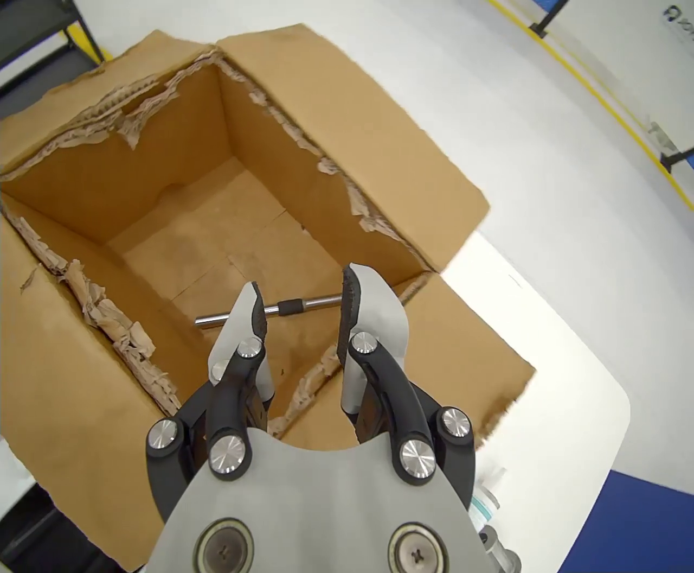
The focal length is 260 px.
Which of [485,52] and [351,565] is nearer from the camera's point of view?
[351,565]

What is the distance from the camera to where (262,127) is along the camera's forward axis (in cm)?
26.8

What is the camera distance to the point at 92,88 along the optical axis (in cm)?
23.0

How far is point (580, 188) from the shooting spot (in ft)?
4.676

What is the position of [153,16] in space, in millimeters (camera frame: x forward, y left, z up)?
(1185, 879, 1323)

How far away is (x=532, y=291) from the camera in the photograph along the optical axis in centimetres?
43.9

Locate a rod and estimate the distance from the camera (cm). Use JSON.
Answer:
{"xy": [211, 320], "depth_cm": 32.2}

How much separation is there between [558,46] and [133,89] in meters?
2.912

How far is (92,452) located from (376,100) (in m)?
0.383

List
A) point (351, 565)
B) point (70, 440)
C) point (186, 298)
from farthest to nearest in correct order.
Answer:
point (186, 298) > point (70, 440) > point (351, 565)

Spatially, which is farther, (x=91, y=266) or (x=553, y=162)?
(x=553, y=162)

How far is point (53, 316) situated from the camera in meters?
0.178

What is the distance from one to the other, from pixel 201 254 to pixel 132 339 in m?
0.168

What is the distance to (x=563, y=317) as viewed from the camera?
4.048ft

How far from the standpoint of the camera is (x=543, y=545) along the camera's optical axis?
0.358 m

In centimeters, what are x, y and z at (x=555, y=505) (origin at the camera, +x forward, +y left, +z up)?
(37.4, -36.6, -36.3)

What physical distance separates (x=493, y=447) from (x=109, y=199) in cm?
59.9

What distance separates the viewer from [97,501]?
0.163 metres
